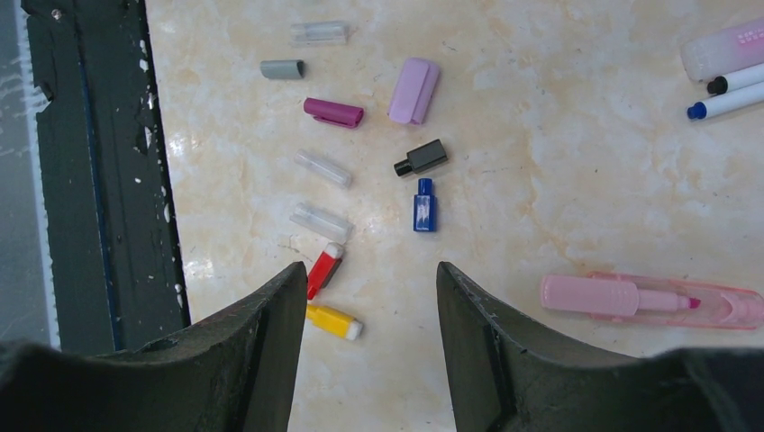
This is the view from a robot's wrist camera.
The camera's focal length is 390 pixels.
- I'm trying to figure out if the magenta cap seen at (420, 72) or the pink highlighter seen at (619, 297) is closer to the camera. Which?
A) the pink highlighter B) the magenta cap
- A
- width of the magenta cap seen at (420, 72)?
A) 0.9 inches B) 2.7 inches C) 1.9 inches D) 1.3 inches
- A
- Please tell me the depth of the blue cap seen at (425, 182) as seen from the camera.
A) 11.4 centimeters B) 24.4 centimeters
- B
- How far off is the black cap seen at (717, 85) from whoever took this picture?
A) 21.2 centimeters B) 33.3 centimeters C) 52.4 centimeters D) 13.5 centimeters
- A
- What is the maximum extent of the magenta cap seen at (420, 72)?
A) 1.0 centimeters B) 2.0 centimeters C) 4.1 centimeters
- C
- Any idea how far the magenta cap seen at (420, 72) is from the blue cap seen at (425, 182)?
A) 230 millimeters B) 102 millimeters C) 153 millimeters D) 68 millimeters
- D
